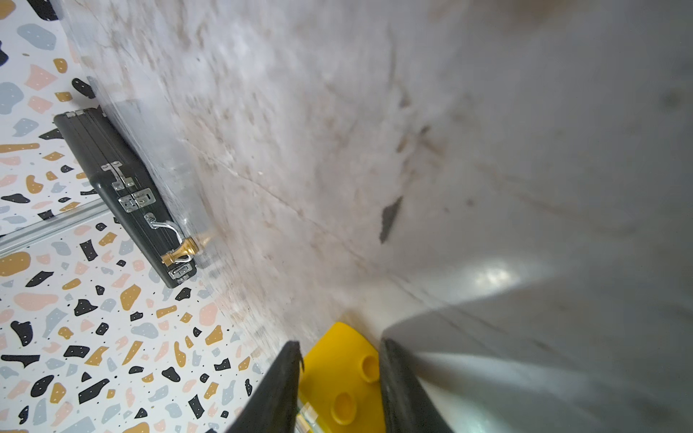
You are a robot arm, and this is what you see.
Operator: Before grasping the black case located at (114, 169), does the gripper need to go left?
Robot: yes
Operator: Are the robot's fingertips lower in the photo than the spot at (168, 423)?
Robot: No.
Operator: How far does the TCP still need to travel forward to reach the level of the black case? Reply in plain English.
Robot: Roughly 271 mm.
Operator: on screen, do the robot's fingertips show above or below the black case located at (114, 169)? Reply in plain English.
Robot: In the picture, the robot's fingertips are below the black case located at (114, 169).
